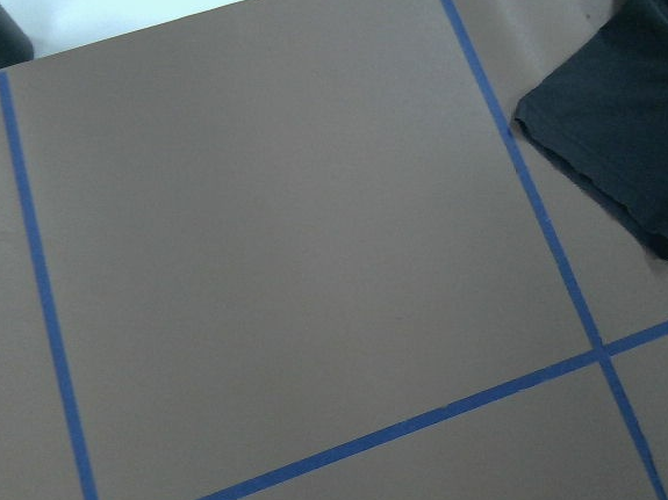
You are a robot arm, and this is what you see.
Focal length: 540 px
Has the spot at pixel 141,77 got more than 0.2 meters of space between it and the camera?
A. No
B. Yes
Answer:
B. Yes
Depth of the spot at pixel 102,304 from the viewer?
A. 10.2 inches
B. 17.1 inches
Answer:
B. 17.1 inches
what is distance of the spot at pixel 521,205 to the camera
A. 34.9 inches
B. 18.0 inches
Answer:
B. 18.0 inches
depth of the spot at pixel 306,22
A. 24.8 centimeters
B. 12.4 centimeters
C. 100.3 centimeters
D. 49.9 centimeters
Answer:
D. 49.9 centimeters
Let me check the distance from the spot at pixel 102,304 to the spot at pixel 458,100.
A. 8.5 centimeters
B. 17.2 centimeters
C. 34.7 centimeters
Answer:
C. 34.7 centimeters
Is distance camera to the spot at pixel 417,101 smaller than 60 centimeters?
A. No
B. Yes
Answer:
B. Yes
